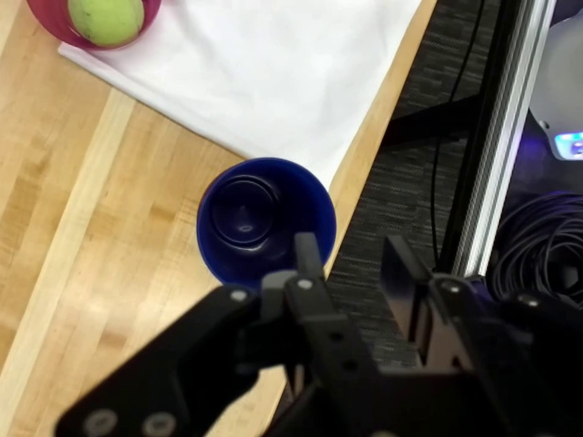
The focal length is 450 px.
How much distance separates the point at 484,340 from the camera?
0.097m

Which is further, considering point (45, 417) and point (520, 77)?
point (520, 77)

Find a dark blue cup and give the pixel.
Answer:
[249,213]

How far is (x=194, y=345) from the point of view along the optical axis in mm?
97

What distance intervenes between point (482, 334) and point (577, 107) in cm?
49.6

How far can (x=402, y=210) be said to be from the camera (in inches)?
64.44

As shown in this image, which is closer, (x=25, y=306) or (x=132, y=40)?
(x=132, y=40)

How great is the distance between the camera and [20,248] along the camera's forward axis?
17.33 inches

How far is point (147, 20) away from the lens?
406 millimetres

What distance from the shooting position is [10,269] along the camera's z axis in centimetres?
44.0

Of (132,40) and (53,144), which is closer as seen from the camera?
(132,40)

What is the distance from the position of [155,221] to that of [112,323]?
11.7cm

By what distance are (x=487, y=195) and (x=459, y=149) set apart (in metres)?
1.262

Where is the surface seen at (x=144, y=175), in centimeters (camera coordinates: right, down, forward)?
(-15.3, -4.5, 45.7)

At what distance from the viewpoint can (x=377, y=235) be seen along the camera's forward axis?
1620 mm

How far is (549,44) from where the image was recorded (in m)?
0.515

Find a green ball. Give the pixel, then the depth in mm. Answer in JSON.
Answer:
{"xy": [107, 20], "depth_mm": 377}

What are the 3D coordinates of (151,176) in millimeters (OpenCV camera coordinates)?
(-146, -44, 458)

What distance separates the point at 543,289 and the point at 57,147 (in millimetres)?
542
